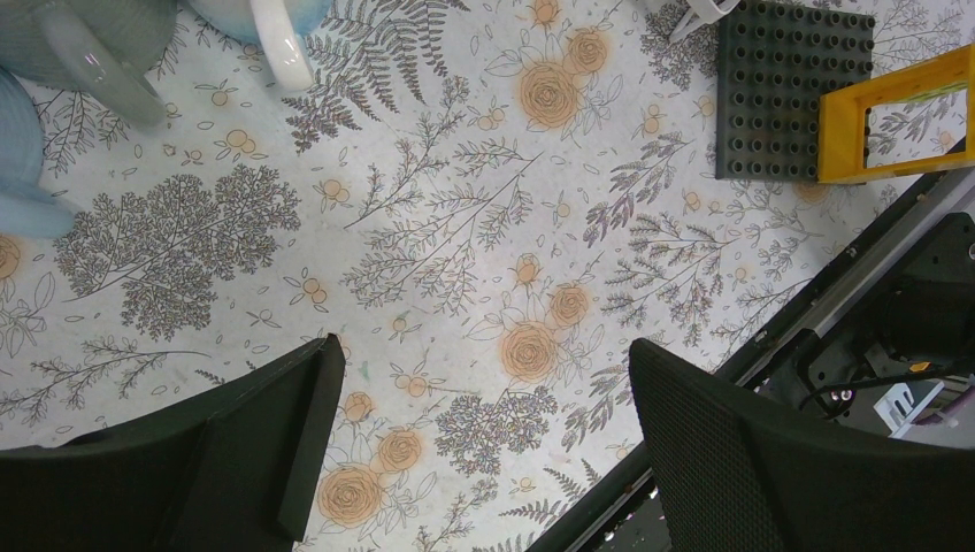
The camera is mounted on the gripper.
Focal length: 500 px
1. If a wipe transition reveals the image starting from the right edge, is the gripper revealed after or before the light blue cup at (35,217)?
Before.
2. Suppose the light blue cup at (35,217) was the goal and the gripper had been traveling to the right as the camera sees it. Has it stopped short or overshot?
Overshot.
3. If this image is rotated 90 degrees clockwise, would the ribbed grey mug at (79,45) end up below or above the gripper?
Above.
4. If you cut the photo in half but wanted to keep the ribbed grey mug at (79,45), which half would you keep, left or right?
Left.
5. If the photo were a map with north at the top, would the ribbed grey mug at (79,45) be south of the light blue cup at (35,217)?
No.
